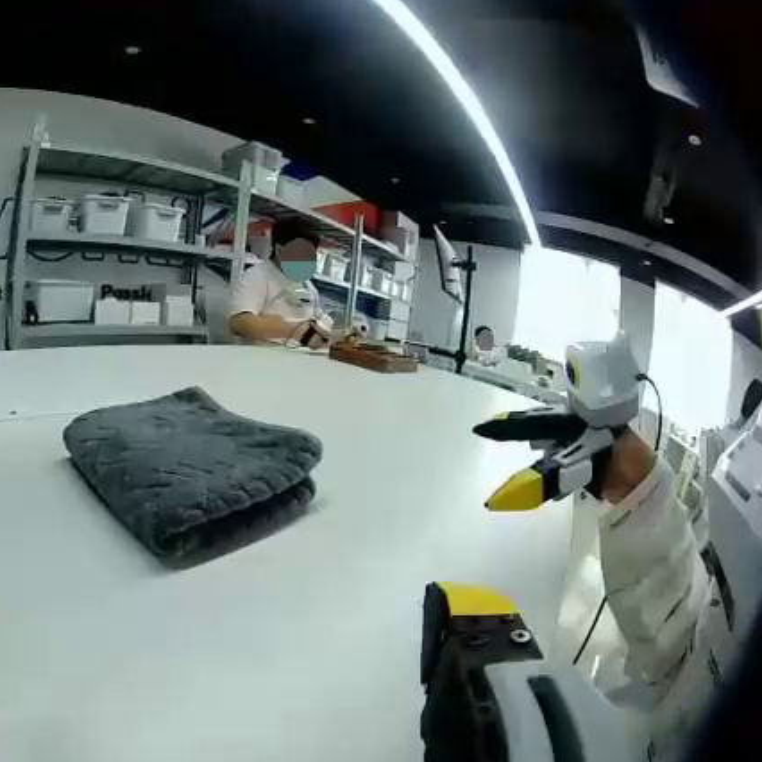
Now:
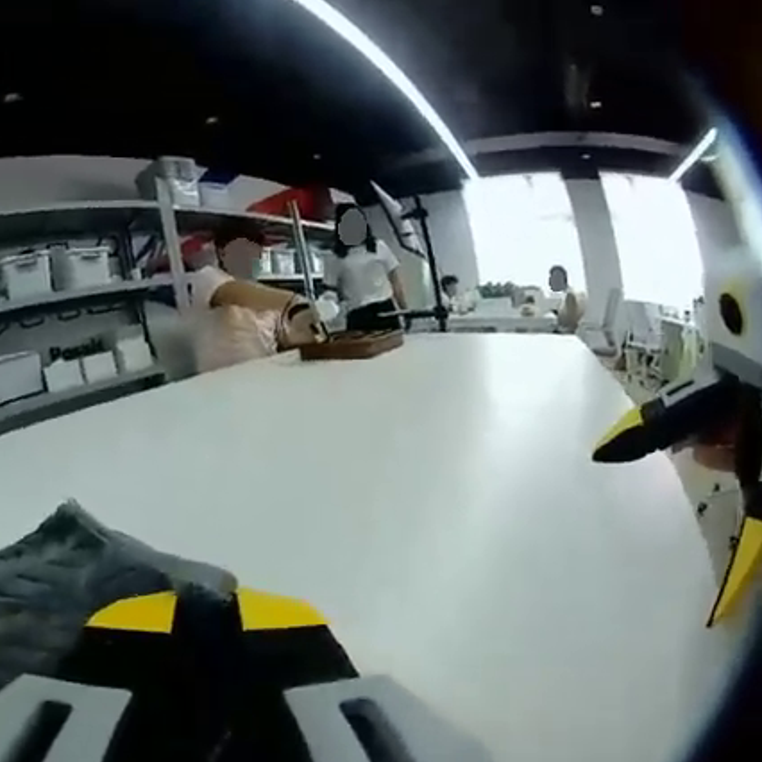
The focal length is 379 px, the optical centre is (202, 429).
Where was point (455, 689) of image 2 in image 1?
[384, 530]
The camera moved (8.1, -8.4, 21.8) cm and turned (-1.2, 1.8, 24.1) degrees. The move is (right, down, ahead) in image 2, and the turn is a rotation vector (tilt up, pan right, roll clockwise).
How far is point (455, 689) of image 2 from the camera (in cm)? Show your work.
Same point in image 1: (384, 530)
Lens distortion: too large to triangulate
Depth ~ 9.1 cm
